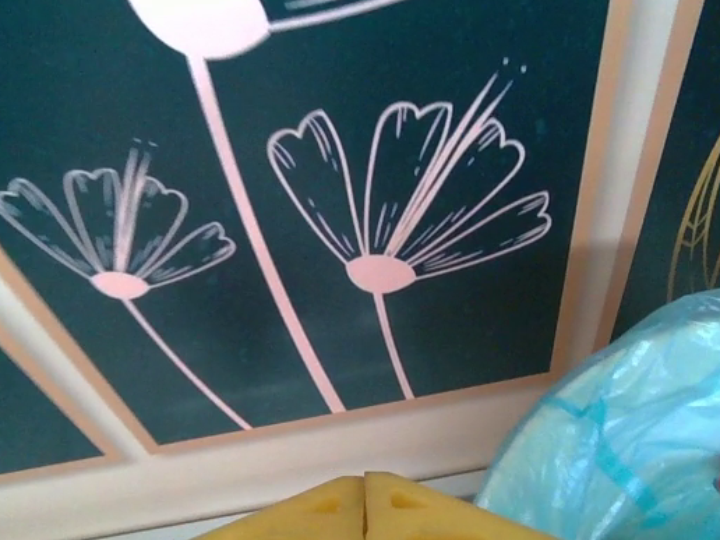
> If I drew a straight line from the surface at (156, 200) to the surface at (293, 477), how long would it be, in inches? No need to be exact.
12 in
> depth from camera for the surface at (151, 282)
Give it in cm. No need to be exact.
31 cm
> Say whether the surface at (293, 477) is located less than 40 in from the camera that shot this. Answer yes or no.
yes
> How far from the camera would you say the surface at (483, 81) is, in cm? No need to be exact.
26 cm
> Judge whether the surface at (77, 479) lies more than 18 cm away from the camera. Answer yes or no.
yes
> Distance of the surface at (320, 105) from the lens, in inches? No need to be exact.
10 in
